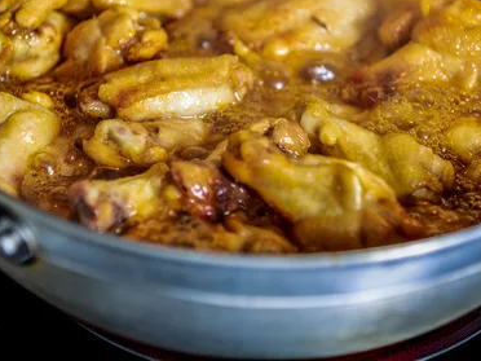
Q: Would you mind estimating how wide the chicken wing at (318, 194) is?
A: 0.033 m
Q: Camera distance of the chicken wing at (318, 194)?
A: 0.451 m
